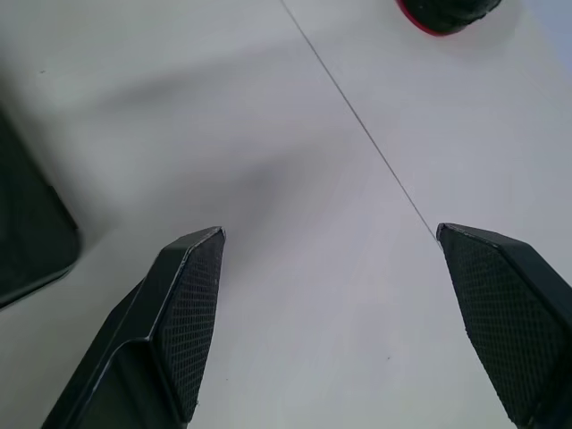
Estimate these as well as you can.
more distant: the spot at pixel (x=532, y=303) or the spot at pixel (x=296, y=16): the spot at pixel (x=296, y=16)
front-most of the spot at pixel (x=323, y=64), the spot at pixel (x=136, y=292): the spot at pixel (x=136, y=292)
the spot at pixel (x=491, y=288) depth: 75 mm
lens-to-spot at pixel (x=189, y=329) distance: 70 mm
